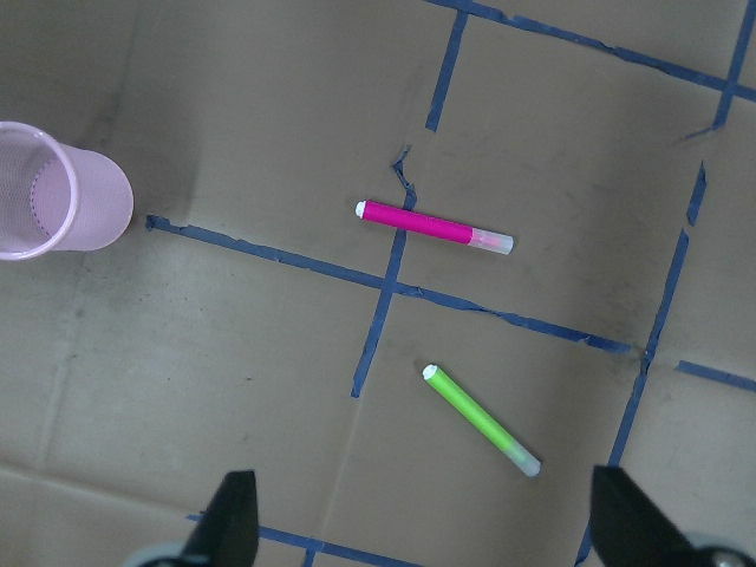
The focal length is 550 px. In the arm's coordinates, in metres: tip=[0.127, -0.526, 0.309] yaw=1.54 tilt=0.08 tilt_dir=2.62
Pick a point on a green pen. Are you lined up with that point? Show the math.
Green pen: pixel (434, 375)
Where the gripper would land: (382, 342)
Gap right in the image ≈ 0.042 m
Gap up in the image ≈ -0.028 m
Image right, in the arm's axes = (cos(yaw), sin(yaw)) = (cos(1.54), sin(1.54)) = (0.031, 1.000)
Image up, in the arm's axes = (-sin(yaw), cos(yaw)) = (-1.000, 0.031)
Move = gap right × image right + gap up × image up = 0.042 × (0.031, 1.000) + (-0.028) × (-1.000, 0.031) = (0.029, 0.041) m
Goal = tip + move = (0.127, -0.526) + (0.029, 0.041) = (0.156, -0.485) m
Distance to move = √(0.029² + 0.041²) = 0.050 m
Lined up (within 0.02 m)? 0.050 ≥ 0.02, so no
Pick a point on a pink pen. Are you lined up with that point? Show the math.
Pink pen: pixel (371, 212)
Where the gripper would land: (382, 342)
Gap right in the image ≈ -0.008 m
Gap up in the image ≈ 0.111 m
Image right, in the arm's axes = (cos(yaw), sin(yaw)) = (cos(1.54), sin(1.54)) = (0.031, 1.000)
Image up, in the arm's axes = (-sin(yaw), cos(yaw)) = (-1.000, 0.031)
Move = gap right × image right + gap up × image up = -0.008 × (0.031, 1.000) + 0.111 × (-1.000, 0.031) = (-0.111, -0.005) m
Goal = tip + move = (0.127, -0.526) + (-0.111, -0.005) = (0.016, -0.531) m
Distance to move = √((-0.111)² + (-0.005)²) = 0.111 m
Lined up (within 0.02 m)? 0.111 ≥ 0.02, so no
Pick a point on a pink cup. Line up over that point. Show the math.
Pink cup: pixel (56, 180)
Where the gripper would land: (382, 342)
Gap right in the image ≈ -0.264 m
Gap up in the image ≈ 0.141 m
Image right, in the arm's axes = (cos(yaw), sin(yaw)) = (cos(1.54), sin(1.54)) = (0.031, 1.000)
Image up, in the arm's axes = (-sin(yaw), cos(yaw)) = (-1.000, 0.031)
Move = gap right × image right + gap up × image up = -0.264 × (0.031, 1.000) + 0.141 × (-1.000, 0.031) = (-0.149, -0.260) m
Goal = tip + move = (0.127, -0.526) + (-0.149, -0.260) = (-0.022, -0.786) m
Distance to move = √((-0.149)² + (-0.260)²) = 0.300 m
Already lined up (within 0.02 m)? 0.300 ≥ 0.02, so no
